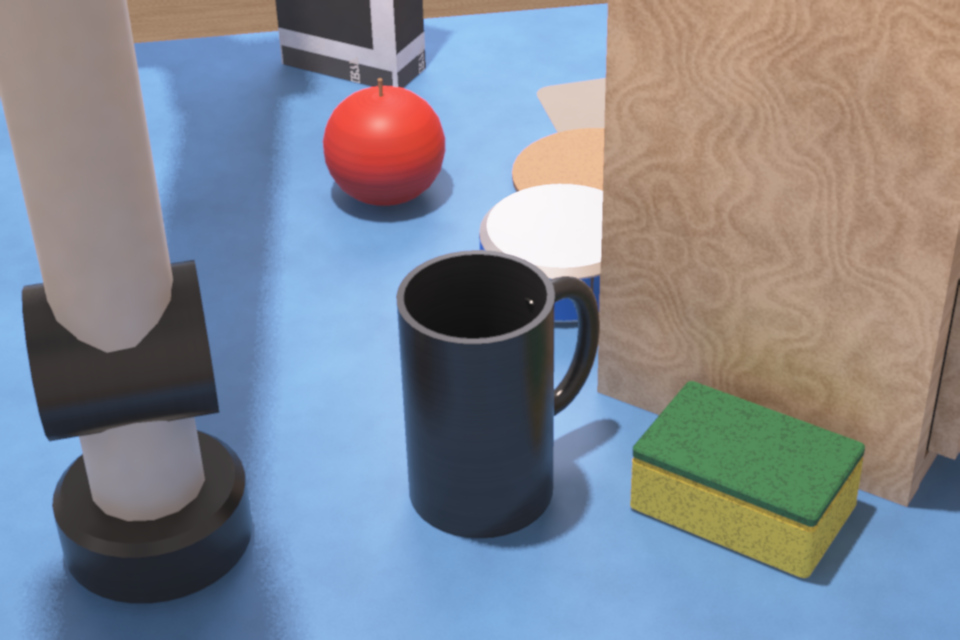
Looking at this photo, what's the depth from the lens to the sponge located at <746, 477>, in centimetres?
68.4 cm
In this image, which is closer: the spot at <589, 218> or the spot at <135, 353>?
the spot at <135, 353>
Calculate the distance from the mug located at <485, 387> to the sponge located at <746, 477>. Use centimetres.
11.8 cm
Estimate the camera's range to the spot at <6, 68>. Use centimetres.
54.7 cm
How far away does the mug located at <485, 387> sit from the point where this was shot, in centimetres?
66.0 cm
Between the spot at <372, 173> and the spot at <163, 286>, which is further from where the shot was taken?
the spot at <372, 173>
